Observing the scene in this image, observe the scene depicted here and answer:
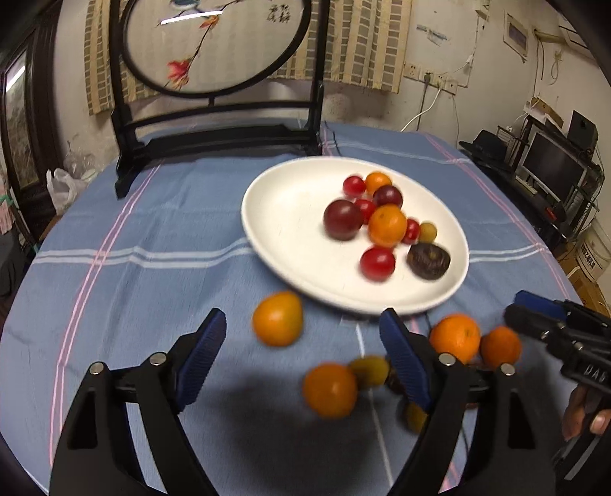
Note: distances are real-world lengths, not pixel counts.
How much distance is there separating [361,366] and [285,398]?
56mm

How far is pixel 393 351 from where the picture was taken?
0.302ft

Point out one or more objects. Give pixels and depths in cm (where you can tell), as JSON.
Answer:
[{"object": "red tomato", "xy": [377, 263], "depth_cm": 19.6}, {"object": "white plate", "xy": [283, 206], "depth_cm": 27.0}, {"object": "blue striped tablecloth", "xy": [153, 237], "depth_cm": 23.4}, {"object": "dark red plum", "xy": [343, 219], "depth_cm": 22.0}, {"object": "black-framed round embroidered screen", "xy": [214, 46]}, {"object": "dark wrinkled fruit", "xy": [429, 261], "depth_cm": 20.1}]

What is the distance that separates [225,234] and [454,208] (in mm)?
348

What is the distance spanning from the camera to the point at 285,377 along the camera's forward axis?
15.0 centimetres

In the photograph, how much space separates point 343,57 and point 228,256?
91.5cm

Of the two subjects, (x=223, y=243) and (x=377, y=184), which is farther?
(x=377, y=184)

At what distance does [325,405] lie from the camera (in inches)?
4.59

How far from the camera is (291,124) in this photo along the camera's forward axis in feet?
1.654

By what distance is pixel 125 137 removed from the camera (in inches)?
11.15

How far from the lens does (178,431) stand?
0.041 metres

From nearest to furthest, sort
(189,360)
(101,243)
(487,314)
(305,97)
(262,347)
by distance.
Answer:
(189,360) → (262,347) → (487,314) → (101,243) → (305,97)

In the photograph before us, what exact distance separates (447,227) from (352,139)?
0.329 m

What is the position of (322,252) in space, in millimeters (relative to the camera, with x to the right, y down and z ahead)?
(20, 1, 230)

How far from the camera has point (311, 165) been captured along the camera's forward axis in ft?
1.028

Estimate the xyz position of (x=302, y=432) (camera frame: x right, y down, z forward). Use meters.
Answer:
(0.000, 0.120, 0.122)

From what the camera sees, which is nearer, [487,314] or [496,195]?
[487,314]

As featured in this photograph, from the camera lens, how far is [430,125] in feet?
3.167
